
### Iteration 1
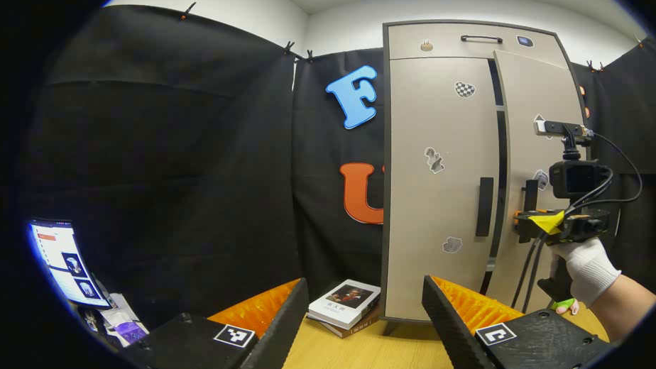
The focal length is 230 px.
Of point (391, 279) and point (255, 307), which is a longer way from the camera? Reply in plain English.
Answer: That would be point (391, 279).
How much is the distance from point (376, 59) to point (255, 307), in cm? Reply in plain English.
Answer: The distance is about 121.2 cm.
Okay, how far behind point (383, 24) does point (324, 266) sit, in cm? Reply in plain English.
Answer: About 66.2 cm.
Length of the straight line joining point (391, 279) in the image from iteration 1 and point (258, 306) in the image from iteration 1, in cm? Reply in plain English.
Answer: Somewhere around 50.8 cm.
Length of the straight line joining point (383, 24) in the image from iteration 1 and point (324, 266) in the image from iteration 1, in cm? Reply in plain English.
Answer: It comes to 121.2 cm.

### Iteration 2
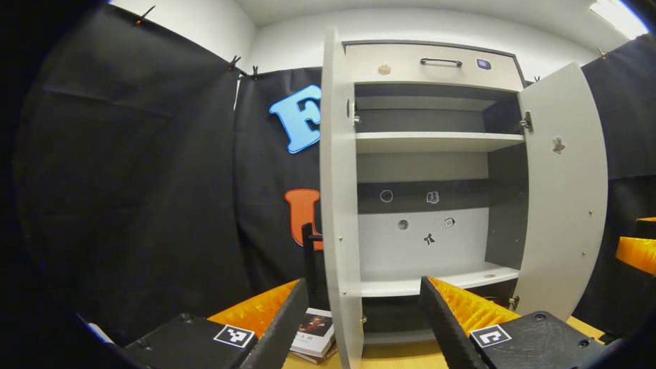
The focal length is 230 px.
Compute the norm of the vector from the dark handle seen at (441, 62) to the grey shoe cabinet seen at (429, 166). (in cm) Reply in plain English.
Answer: ~37.6 cm
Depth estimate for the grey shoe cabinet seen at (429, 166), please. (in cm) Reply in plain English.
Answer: Estimated at 66.5 cm.
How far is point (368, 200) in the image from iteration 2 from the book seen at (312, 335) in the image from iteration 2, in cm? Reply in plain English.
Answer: About 50.8 cm.
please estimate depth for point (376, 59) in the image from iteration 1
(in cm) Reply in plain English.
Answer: Close to 97.6 cm.
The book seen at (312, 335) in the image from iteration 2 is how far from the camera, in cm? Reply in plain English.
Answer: Close to 52.8 cm.
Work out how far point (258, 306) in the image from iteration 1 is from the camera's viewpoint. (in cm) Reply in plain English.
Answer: 11.0 cm, roughly.
